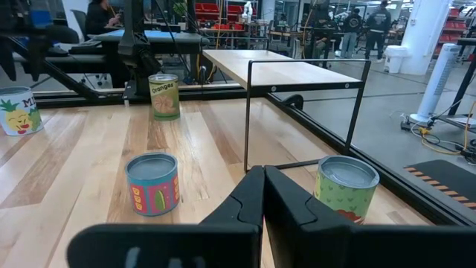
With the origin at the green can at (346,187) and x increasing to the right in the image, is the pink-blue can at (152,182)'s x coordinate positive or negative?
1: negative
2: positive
1
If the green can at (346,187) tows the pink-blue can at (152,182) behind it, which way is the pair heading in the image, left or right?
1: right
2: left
1
